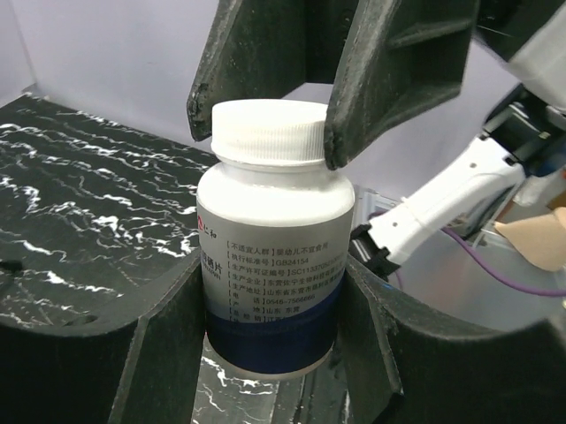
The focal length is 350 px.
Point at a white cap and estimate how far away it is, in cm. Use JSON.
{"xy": [256, 132], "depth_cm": 8.6}
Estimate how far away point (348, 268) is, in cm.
11.9
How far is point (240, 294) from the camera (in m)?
0.102
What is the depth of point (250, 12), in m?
0.123
